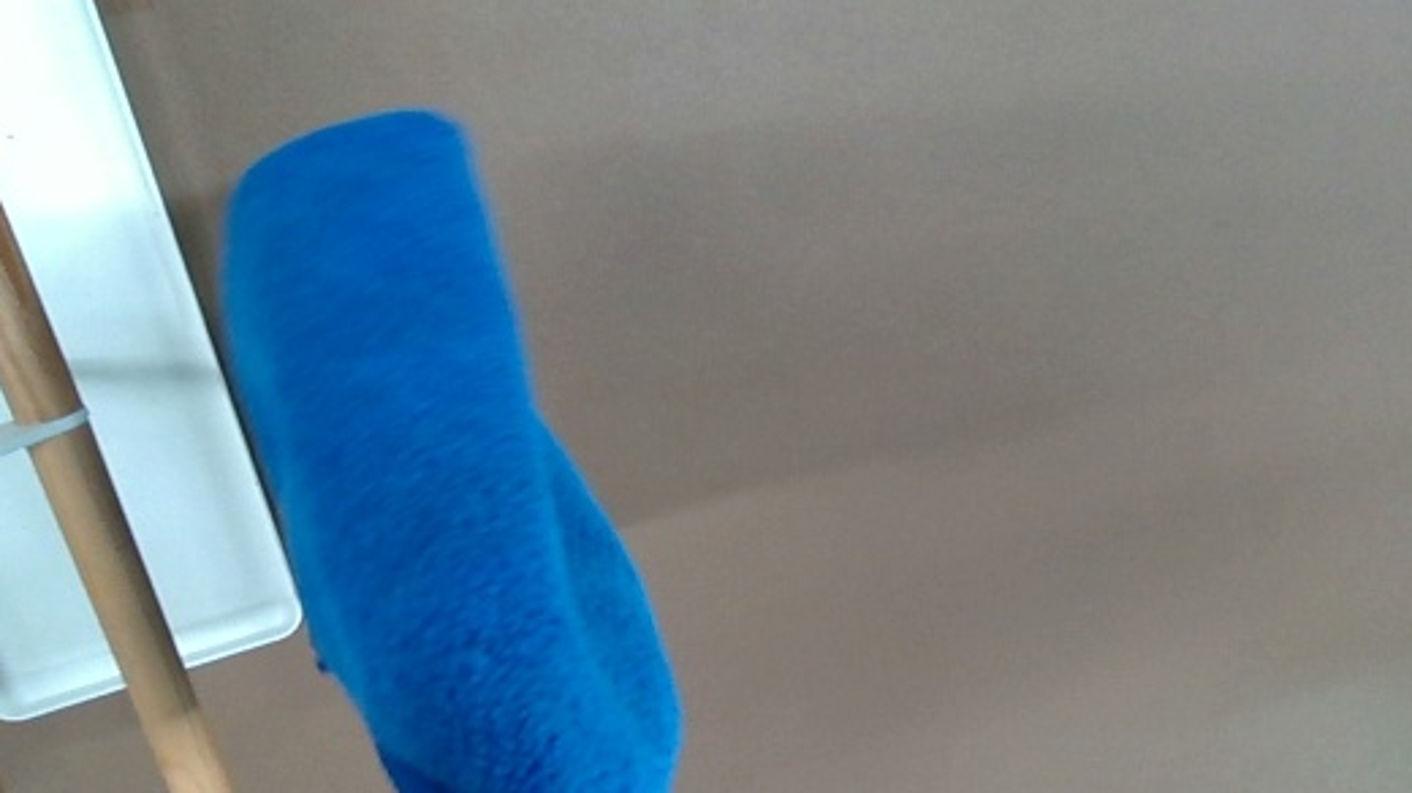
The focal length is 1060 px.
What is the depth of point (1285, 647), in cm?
60.2
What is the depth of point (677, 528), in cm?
43.6
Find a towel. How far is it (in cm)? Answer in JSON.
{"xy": [476, 609], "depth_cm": 12.7}
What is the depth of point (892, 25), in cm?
40.4
